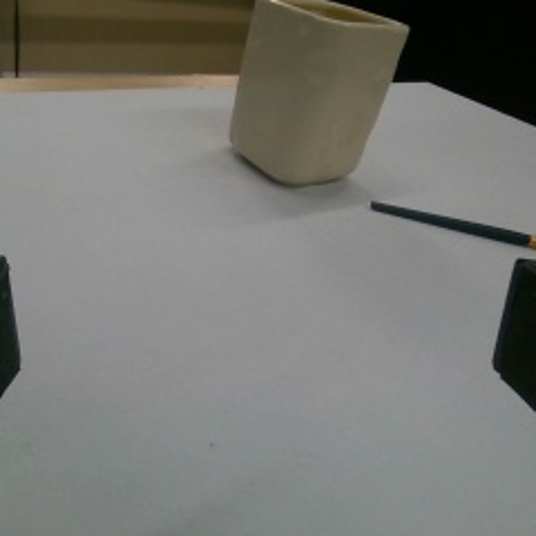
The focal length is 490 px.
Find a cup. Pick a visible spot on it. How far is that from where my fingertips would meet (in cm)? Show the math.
Where the fingertips would meet: at (248, 276), depth: about 11.2 cm
Cup: at (322, 48), depth: about 28.1 cm
Forward = object depth - fingertip depth = 28.1 - 11.2 = 16.9 cm
Right of the fingertips: about 5.8 cm
Down from the fingertips: about -13.0 cm
Total distance = sqrt(forward^2 + right^2 + down^2) = sqrt(16.9^2 + 5.8^2 + (-13.0)^2) = 22.1 cm
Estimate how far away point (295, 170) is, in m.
0.327
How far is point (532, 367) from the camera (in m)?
0.085
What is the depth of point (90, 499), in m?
0.147
